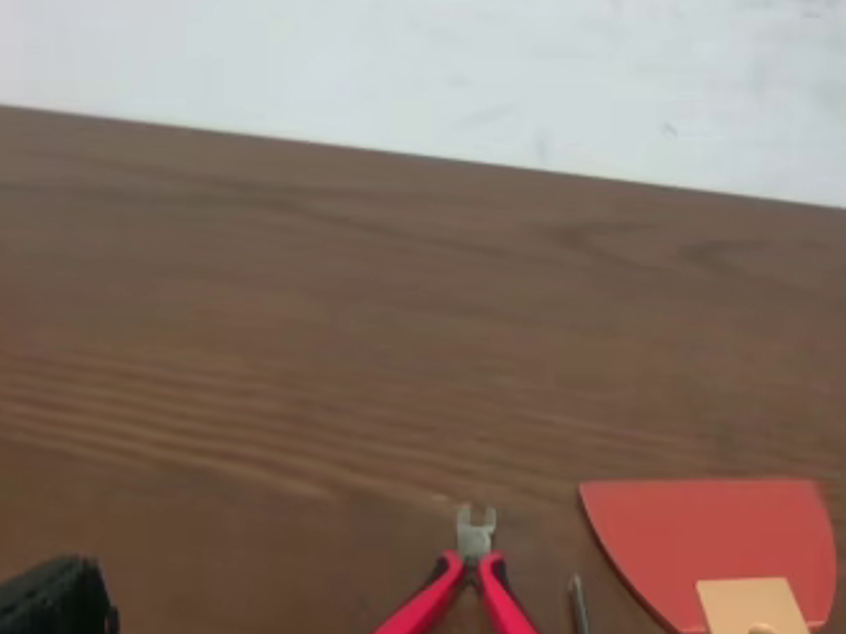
**Based on the image, should the gripper go left or right to approach the orange scraper near column 722, row 553?**
right

**After the gripper moves 210 mm in its pointing direction, are the fingertips short of the point level with the orange scraper near column 722, row 553? (Y/N)**
N

